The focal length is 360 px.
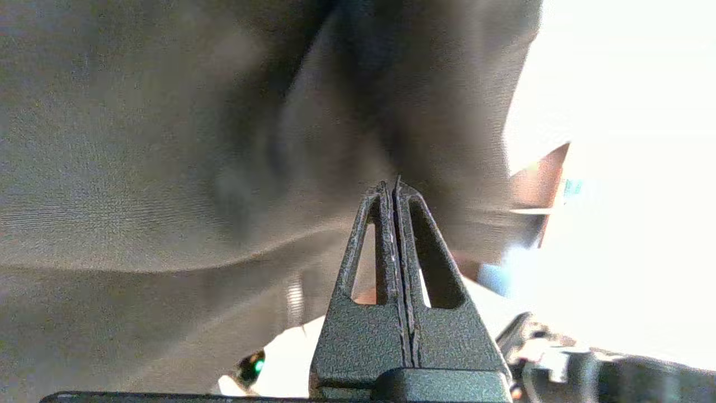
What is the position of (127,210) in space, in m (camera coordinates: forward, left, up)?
(0.119, 0.076, -0.001)

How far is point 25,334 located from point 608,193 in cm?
157.4

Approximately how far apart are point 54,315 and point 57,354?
0.056 ft

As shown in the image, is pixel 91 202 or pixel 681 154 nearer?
pixel 91 202

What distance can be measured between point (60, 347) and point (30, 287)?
31mm

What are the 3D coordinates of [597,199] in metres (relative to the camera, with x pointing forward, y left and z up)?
(1.328, -0.875, 0.025)

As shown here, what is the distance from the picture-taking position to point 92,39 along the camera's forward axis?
0.321ft

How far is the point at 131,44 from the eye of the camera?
107mm

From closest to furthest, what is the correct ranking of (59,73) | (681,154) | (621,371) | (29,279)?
(59,73), (29,279), (621,371), (681,154)

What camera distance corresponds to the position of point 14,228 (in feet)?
0.327

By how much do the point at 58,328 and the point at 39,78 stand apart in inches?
3.67

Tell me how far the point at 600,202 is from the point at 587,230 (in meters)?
0.118

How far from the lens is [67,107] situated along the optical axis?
9.9cm

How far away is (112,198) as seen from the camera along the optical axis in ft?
0.379

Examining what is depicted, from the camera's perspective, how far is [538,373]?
44.8 cm

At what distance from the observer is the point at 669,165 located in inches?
48.37

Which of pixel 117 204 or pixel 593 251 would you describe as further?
pixel 593 251

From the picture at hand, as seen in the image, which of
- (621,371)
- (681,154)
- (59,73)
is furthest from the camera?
(681,154)

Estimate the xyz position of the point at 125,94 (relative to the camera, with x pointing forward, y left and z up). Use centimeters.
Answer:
(11.1, 7.2, 3.4)

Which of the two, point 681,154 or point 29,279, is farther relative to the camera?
point 681,154

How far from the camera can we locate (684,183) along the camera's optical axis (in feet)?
4.081

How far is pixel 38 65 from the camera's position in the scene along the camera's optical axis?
3.56 inches

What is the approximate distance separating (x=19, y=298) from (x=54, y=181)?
0.049 m
